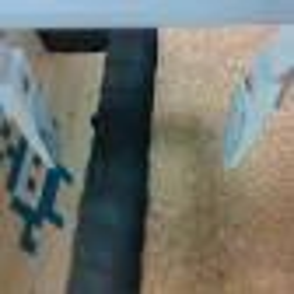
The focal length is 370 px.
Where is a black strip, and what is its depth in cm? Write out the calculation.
Location: (113, 176)
Endpoints: (92, 159), (144, 163)
Size in pixels = √((144 − 92)² + (163 − 159)²) = 52 px
True size ≈ 2.4 cm
Distance = focal length × true size / size in pixels = 370 × 2.4 / 52 = 17.1 cm
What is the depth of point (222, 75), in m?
0.37
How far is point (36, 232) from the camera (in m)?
0.22
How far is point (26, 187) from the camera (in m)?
0.22
